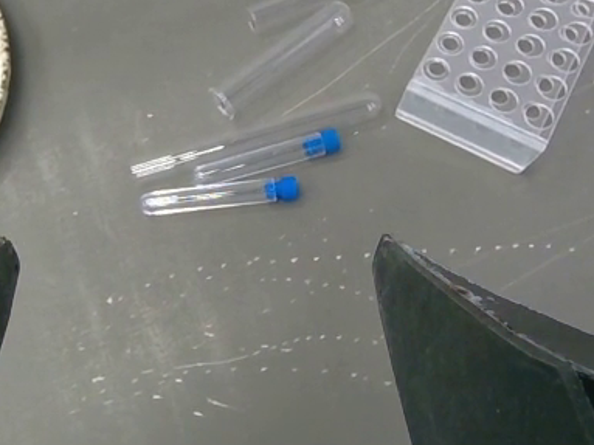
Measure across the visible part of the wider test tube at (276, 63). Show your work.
True size ≈ 10.4 cm
Opposite edges: (217, 107), (348, 10)
Size in pixels = sqrt((348 - 217)^2 + (107 - 10)^2) = 163 px
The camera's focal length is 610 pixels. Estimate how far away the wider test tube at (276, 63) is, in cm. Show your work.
Depth = focal length * true size / size in pixels = 610 * 10.4 / 163 = 38.9 cm
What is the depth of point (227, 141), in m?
0.357
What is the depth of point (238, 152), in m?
0.354
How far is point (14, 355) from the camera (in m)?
0.326
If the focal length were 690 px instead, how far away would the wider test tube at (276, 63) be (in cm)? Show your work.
Depth = focal length * true size / size in pixels = 690 * 10.4 / 163 = 44.0 cm
